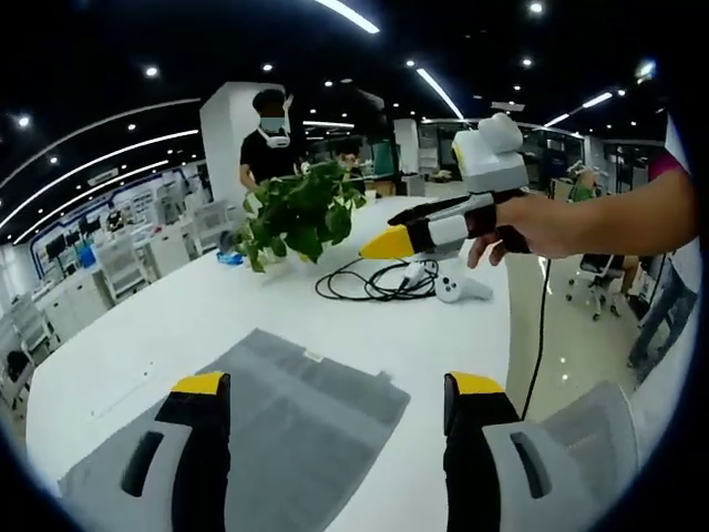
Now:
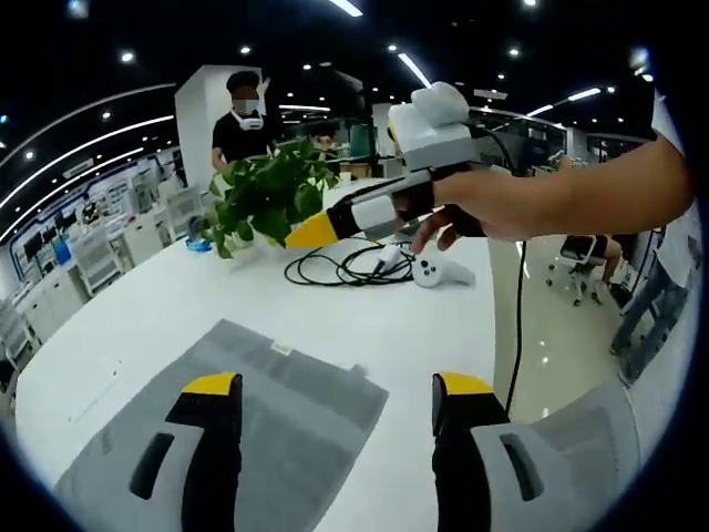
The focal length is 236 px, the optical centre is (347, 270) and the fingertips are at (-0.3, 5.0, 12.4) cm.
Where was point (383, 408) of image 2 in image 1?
[405, 410]
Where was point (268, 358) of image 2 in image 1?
[300, 364]
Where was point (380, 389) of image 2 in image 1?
[403, 393]
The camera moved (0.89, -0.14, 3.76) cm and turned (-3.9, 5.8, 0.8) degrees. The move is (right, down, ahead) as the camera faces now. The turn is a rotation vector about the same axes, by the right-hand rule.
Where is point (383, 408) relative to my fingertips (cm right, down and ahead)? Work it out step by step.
In image 1: (405, 410)
Lens distortion: too large to triangulate
Depth ≈ 25.4 cm
Right of the camera ≈ 4.5 cm
Down from the camera ≈ 17.1 cm
Offset = (right, down, depth) - fingertips = (4.5, 17.1, 25.4) - (-0.3, 5.0, 12.4) = (4.8, 12.1, 13.0) cm
Between the fingers? no
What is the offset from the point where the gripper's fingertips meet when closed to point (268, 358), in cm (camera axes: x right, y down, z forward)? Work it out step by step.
In image 1: (300, 364)
Lens distortion: too large to triangulate
Depth ≈ 33.6 cm
Right of the camera ≈ -12.3 cm
Down from the camera ≈ 13.8 cm
Offset = (right, down, depth) - fingertips = (-12.3, 13.8, 33.6) - (-0.3, 5.0, 12.4) = (-12.0, 8.8, 21.2) cm
Between the fingers? no
